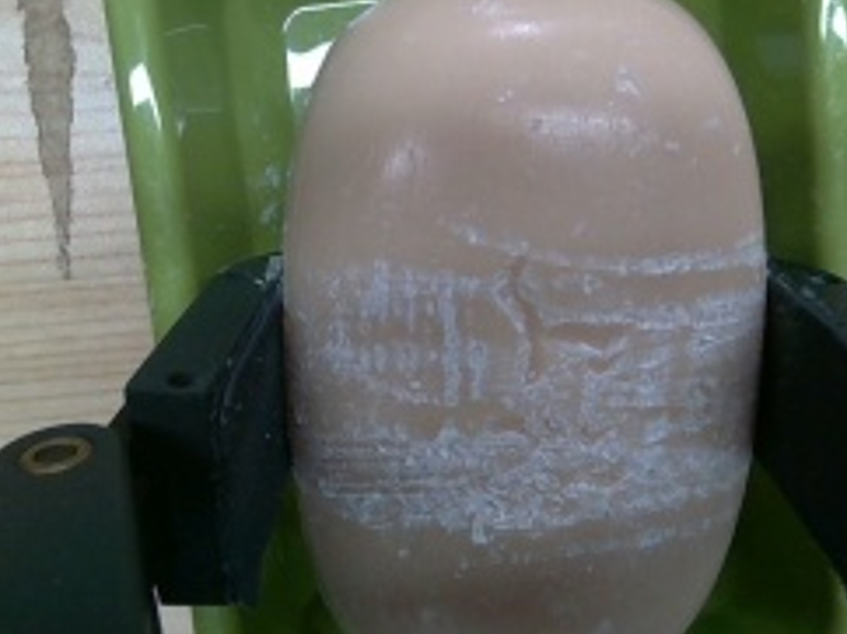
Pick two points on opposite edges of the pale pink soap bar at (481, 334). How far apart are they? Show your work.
Actual span: about 4.9 cm
Edges: (288, 334), (757, 334)
Span in pixels = 757 - 288 = 469 px
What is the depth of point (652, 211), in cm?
7.0
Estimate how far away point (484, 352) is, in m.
0.070
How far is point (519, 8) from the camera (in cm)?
7.0
